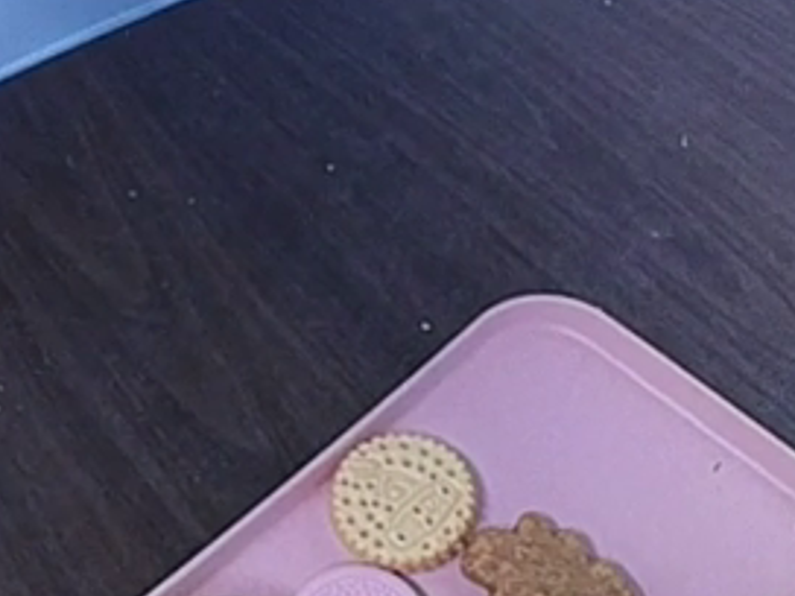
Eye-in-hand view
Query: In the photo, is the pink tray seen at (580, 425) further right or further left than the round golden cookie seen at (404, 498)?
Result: right
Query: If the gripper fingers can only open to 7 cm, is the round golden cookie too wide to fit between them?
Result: no
